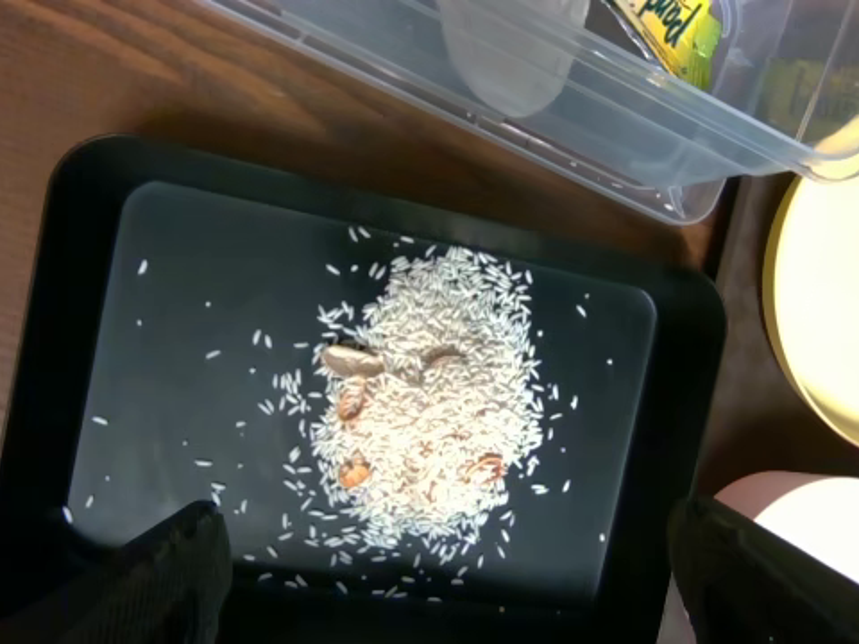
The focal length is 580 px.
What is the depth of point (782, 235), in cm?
28.1
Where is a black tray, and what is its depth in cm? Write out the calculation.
Location: (231, 224)
Endpoints: (18, 369), (685, 493)
Size in the image = sqrt((685 - 18)**2 + (493 - 369)**2) = 678 px
Actual size ~ 27.2 cm
Depth = focal length * actual size / size in the image = 580 * 27.2 / 678 = 23.3 cm
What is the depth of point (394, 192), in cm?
26.4
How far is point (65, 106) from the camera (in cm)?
23.8
